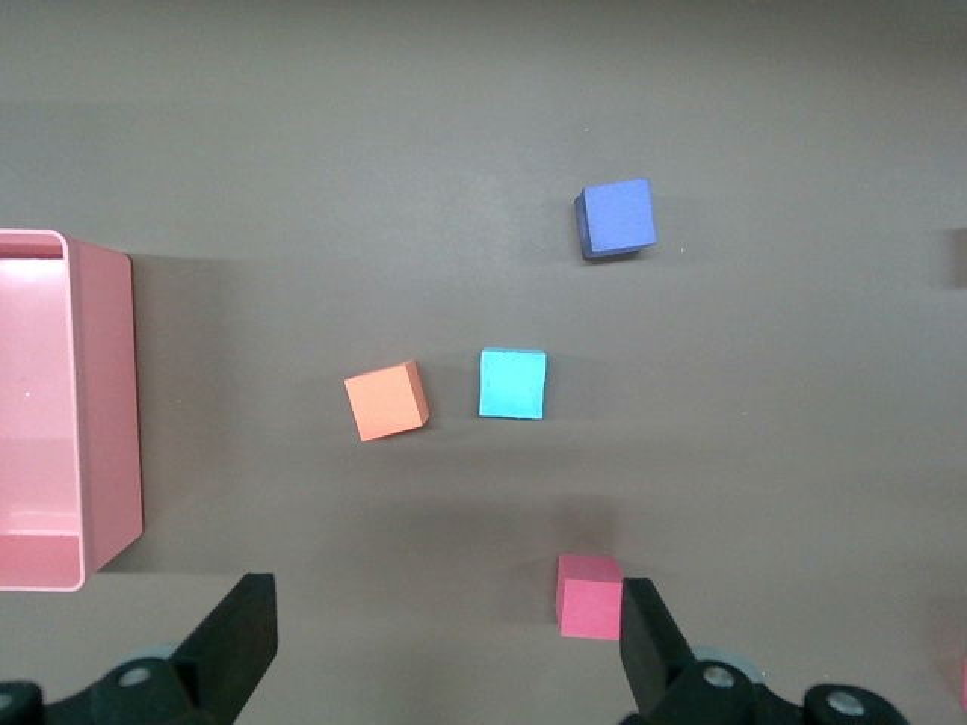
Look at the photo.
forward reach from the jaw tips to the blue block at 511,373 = 379 mm.
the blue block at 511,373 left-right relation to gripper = Right.
